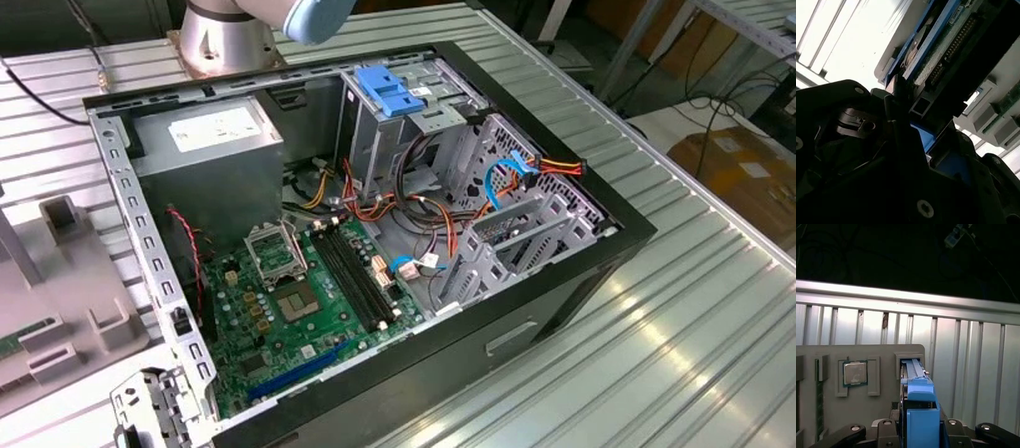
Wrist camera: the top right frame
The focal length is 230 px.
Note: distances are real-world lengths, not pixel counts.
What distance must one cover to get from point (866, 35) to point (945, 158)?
0.663 feet

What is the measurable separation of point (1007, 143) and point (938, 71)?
0.728ft

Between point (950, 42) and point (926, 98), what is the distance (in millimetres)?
30

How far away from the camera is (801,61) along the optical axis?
0.957 ft

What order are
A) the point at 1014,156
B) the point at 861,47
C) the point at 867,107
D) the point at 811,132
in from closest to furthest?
1. the point at 811,132
2. the point at 867,107
3. the point at 861,47
4. the point at 1014,156

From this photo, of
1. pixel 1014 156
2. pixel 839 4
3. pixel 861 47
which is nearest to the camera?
pixel 839 4

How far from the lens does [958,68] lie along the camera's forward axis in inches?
4.50

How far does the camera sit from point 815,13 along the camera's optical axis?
26.3 cm

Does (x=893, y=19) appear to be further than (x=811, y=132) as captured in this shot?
Yes

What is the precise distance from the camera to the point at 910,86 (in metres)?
0.14

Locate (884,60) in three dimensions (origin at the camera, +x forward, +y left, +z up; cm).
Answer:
(24.9, 2.6, 5.7)

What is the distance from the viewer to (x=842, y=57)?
0.941 feet

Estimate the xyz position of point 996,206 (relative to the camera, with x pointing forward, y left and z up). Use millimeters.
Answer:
(82, -31, -34)

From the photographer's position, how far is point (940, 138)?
13.6 cm

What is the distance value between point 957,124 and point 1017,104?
0.08 metres

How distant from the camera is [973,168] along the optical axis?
0.10 metres

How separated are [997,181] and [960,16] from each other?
86mm

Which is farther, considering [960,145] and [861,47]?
[861,47]

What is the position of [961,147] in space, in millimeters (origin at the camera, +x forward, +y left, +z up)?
(117, -27, -18)

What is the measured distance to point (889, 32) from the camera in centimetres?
26.9

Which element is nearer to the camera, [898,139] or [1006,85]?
[898,139]

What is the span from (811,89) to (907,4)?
0.643 feet

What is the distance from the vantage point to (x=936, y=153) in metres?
0.13
